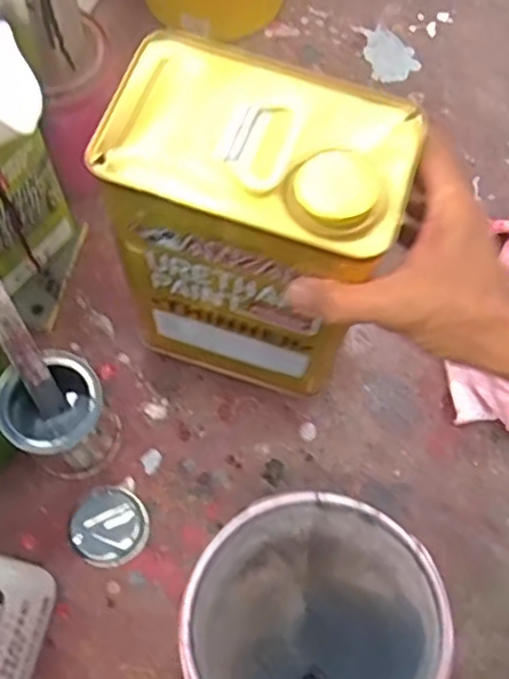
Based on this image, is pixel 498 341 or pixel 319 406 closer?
pixel 498 341

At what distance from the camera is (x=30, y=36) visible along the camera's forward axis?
52.9 centimetres

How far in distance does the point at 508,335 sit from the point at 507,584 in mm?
285

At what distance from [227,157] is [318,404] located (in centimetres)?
29.4

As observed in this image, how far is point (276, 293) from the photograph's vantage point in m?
0.42

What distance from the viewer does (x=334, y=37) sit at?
0.79 meters

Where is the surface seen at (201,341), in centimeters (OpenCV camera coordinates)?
(-4.1, 0.2, 53.2)

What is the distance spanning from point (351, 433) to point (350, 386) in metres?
0.04

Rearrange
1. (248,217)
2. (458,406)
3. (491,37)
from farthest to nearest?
(491,37) > (458,406) > (248,217)

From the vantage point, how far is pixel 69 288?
0.64m

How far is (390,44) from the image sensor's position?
2.567ft

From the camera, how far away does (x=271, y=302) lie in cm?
43.4

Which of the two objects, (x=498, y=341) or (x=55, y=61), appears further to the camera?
(x=55, y=61)

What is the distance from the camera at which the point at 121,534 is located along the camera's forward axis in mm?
550

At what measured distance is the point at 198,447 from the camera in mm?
592

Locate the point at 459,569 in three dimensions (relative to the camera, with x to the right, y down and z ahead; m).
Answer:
(0.173, 0.195, 0.564)

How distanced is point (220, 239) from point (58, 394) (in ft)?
0.70

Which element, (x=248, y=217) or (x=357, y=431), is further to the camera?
(x=357, y=431)

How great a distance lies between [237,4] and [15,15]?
11.36 inches

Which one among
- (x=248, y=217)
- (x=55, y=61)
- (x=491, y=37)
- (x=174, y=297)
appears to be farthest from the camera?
(x=491, y=37)

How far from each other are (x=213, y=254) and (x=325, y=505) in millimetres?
180

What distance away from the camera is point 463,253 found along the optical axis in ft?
1.24

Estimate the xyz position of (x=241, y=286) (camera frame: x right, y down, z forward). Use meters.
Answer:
(-0.008, -0.033, 0.429)
